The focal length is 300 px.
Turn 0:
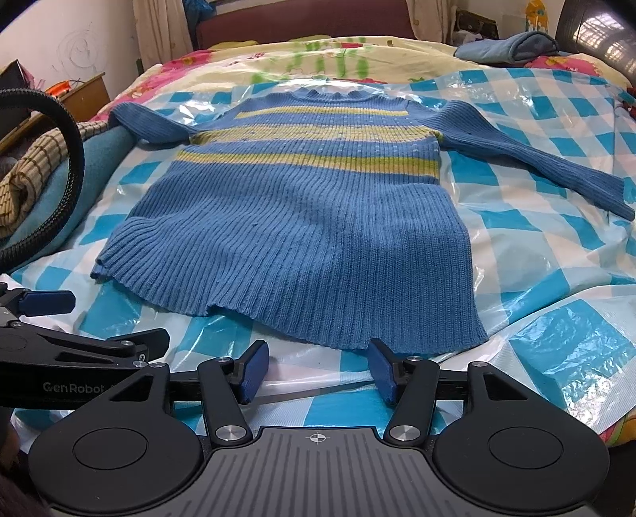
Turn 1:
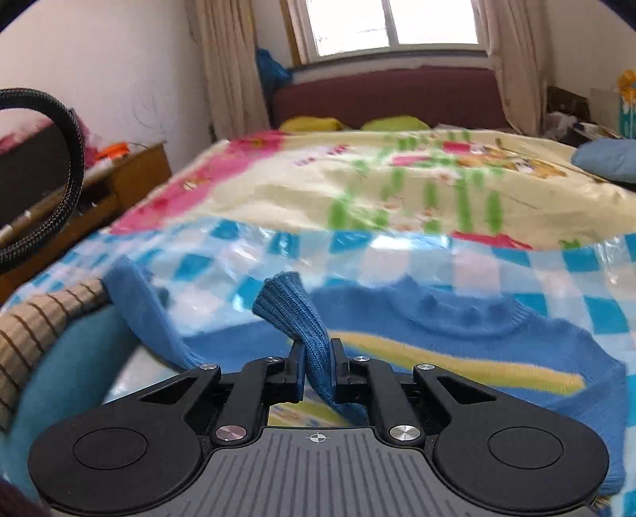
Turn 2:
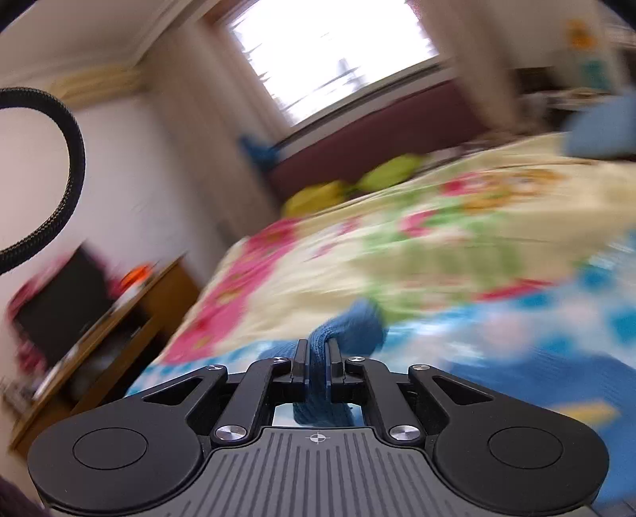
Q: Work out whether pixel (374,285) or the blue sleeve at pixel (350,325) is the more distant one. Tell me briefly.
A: pixel (374,285)
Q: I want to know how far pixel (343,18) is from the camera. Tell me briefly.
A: I'd estimate 161.2 cm.
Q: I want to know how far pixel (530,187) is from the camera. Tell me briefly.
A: I'd say 52.5 cm.
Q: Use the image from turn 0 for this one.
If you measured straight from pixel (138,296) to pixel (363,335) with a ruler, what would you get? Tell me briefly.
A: Looks like 17.9 cm.
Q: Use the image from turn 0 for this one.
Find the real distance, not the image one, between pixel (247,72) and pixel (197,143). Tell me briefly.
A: Around 37.4 cm.
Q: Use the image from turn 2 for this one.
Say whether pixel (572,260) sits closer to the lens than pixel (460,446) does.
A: Nope.
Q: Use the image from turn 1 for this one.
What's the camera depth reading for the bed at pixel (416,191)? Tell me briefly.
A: Looks like 46.0 cm.
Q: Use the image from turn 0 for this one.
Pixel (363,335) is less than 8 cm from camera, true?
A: Nope.
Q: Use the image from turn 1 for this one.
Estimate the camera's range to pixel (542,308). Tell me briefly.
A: Depth: 24.4 cm.
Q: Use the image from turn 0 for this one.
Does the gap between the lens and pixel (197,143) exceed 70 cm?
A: Nope.
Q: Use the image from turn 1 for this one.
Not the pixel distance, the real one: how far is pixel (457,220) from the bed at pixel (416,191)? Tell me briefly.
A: 9.0 cm
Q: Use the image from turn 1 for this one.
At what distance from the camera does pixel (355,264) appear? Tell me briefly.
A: It's about 36.2 cm away.
